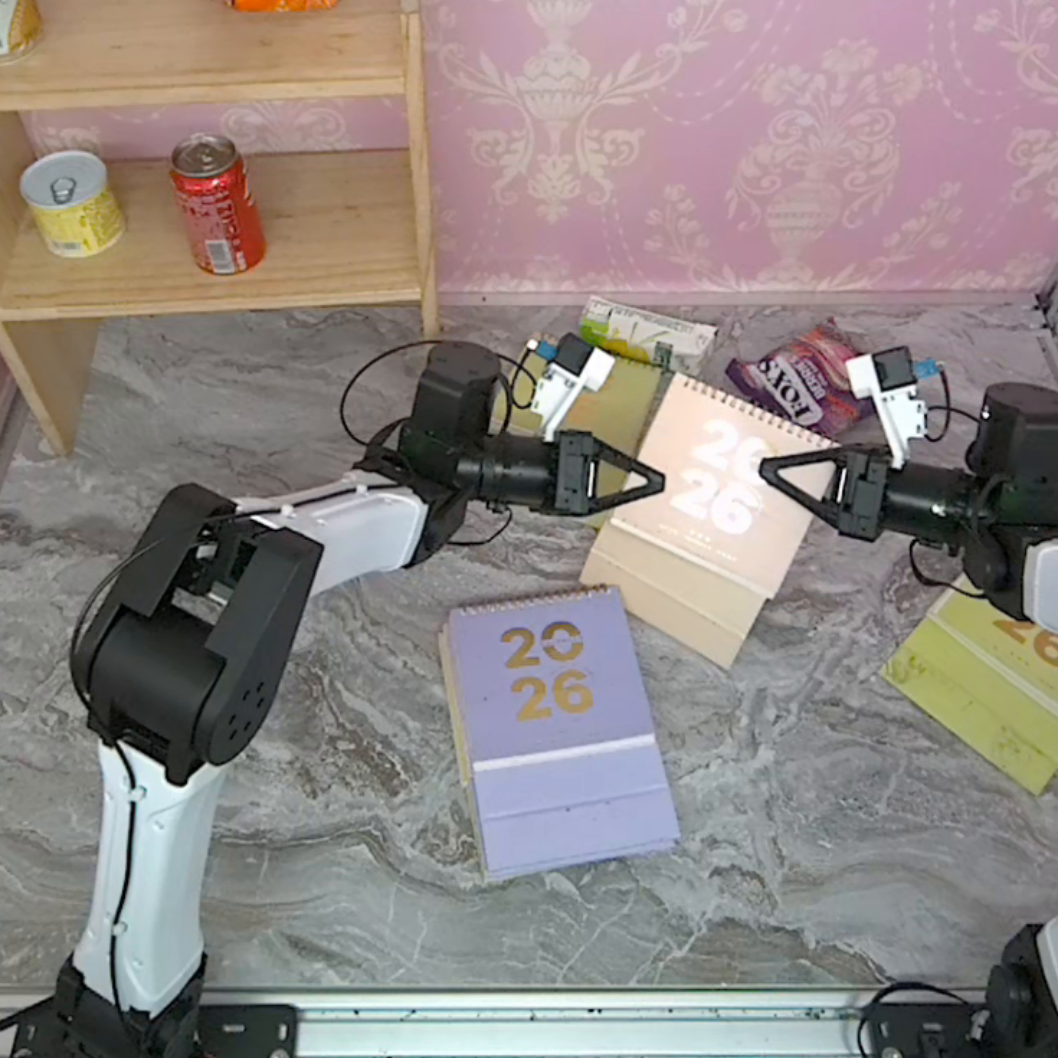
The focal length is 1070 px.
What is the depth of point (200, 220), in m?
0.895
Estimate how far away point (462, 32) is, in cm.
99.7
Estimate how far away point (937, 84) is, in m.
1.047
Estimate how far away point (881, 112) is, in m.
1.072
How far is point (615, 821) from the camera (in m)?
0.828
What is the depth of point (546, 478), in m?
0.843
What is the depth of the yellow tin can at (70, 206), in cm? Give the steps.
Opposite edges: (58, 150), (83, 261)
Physical size ≈ 10.4 cm
Apparent size = √((83 - 58)² + (261 - 150)²) = 114 px
Distance = focal length × physical size / apparent size = 1070 × 10.4 / 114 = 97.6 cm
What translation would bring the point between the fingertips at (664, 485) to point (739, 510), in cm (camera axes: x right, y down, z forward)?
6.1, 2.0, -0.3
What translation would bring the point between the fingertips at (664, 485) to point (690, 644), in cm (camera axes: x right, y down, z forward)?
2.8, 13.9, 3.6
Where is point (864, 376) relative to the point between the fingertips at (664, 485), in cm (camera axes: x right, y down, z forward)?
14.5, -8.9, -5.8
